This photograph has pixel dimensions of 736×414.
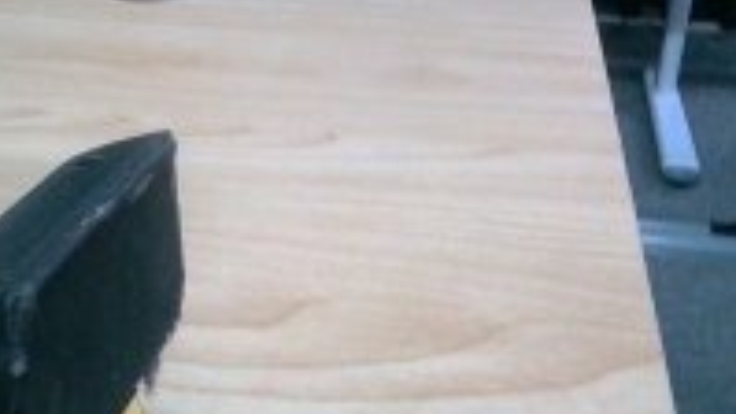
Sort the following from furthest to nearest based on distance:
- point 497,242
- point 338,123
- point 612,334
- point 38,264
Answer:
point 338,123 → point 497,242 → point 612,334 → point 38,264

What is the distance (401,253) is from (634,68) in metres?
1.823

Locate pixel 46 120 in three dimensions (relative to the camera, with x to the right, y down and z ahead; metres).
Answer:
(-0.124, -0.034, 0.316)

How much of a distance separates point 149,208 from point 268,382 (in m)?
0.114

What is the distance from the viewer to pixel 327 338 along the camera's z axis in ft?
0.687

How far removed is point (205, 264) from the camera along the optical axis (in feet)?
0.775

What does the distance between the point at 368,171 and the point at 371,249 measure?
1.80 inches

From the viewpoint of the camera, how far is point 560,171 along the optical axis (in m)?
0.281

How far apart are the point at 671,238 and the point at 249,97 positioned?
46.01 inches

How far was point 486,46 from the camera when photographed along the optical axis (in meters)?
0.386

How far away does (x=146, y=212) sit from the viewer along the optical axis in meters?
0.089

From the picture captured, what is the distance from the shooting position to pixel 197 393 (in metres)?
0.194

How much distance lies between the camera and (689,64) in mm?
1986

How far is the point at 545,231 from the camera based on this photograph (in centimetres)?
25.0

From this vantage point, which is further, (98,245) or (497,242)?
(497,242)

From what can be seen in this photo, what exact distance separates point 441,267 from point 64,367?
0.168 metres

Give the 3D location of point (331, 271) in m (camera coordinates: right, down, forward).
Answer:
(-0.010, 0.018, 0.233)

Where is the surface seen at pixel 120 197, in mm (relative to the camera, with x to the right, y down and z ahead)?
(-25, -1, 82)

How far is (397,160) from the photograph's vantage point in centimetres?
28.8

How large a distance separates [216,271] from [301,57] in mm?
164

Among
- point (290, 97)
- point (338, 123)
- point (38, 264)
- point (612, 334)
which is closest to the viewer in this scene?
point (38, 264)

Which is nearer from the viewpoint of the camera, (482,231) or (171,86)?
(482,231)

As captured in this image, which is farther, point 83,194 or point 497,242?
point 497,242
